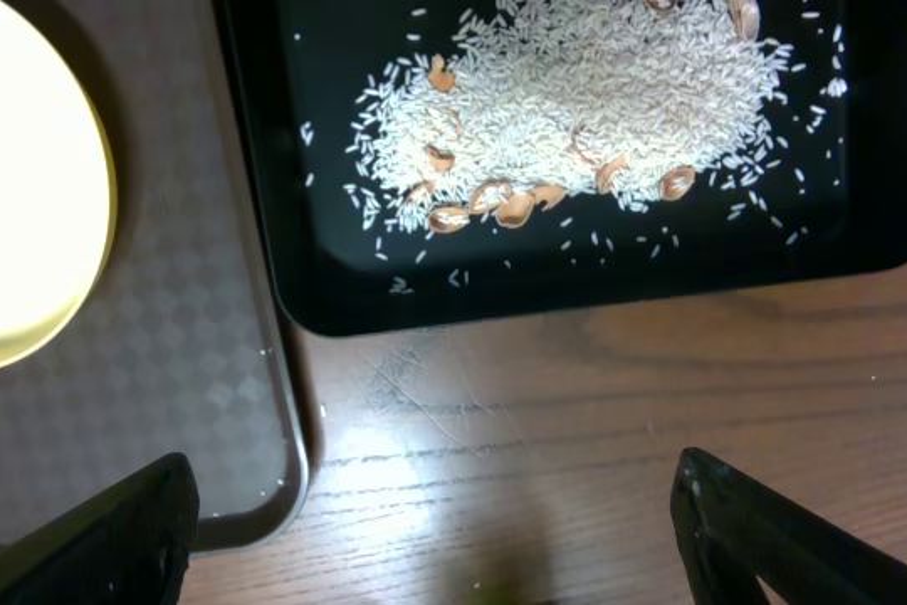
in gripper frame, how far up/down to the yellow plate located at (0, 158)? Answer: 2.3 cm up
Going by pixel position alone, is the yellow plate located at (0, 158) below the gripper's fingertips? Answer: no
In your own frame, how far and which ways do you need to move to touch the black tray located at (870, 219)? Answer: 20.5 cm right, 0.2 cm up, 17.1 cm forward
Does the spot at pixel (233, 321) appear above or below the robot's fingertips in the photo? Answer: above
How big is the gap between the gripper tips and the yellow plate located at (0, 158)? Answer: 29.3 cm
